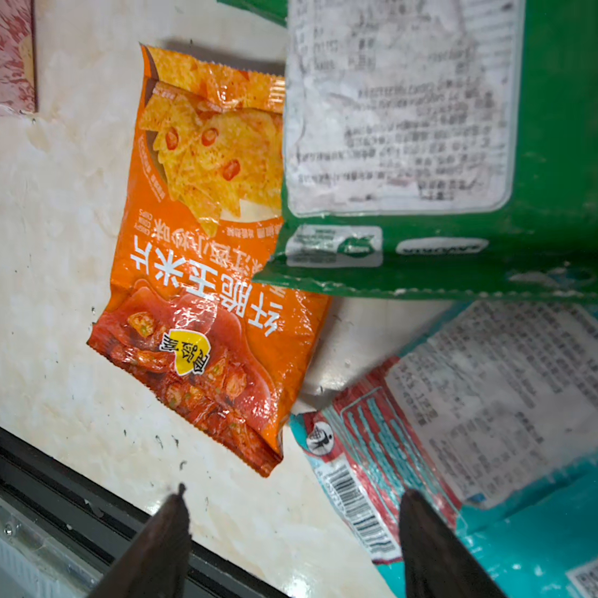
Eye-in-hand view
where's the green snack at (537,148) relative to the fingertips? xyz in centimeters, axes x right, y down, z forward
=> (5.6, -8.3, -1.3)
